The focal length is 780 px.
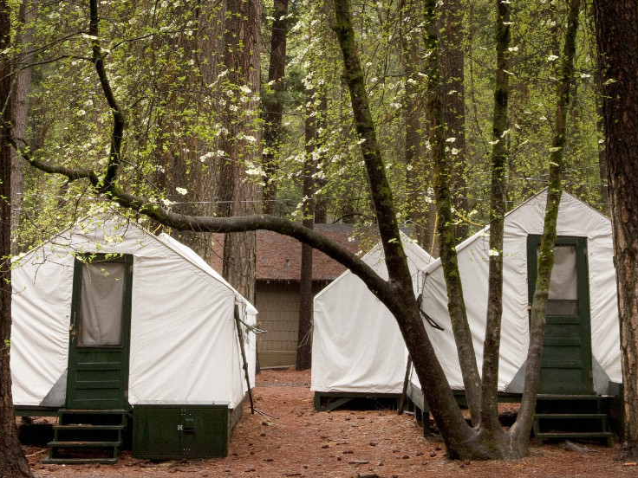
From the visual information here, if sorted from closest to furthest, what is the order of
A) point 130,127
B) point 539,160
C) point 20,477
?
point 20,477 < point 130,127 < point 539,160

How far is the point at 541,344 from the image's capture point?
26.4ft

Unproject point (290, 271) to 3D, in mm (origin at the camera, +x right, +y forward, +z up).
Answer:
(-724, 19893, -832)

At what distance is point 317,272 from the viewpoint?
19919 millimetres

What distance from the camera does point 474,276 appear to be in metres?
9.83

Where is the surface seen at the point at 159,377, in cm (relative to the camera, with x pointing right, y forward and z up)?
(-185, 897, -161)

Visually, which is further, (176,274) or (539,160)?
(539,160)

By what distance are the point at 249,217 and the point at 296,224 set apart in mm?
422

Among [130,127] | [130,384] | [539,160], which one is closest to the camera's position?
[130,127]

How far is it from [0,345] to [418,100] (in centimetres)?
536

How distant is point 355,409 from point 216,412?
426 cm

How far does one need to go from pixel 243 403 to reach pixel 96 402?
3351mm

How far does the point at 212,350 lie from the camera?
908 cm

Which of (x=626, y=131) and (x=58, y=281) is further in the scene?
(x=58, y=281)

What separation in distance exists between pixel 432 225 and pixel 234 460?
8.27 metres

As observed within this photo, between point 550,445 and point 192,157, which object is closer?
point 550,445

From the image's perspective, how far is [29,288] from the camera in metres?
9.05

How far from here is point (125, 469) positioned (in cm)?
790

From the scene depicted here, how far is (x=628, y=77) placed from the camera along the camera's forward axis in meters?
7.53

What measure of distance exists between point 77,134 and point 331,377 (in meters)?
5.24

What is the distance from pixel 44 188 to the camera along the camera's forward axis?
1705 centimetres

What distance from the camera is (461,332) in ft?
25.6

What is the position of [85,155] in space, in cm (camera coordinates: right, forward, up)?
(-277, 911, 99)
